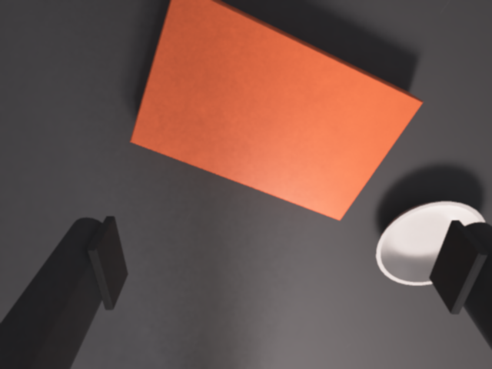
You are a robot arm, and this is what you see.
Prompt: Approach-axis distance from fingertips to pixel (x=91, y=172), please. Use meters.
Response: 0.138 m from the fingertips.

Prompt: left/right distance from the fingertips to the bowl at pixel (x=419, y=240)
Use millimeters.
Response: Roughly 129 mm right for the bowl at pixel (x=419, y=240).

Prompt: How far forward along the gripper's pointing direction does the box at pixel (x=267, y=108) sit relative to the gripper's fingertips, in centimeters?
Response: Still 12.0 cm.

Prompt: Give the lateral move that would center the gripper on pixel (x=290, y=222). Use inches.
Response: 0.9 in right or so.

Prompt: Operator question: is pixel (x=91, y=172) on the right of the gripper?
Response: no

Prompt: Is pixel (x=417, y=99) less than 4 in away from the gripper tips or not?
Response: no

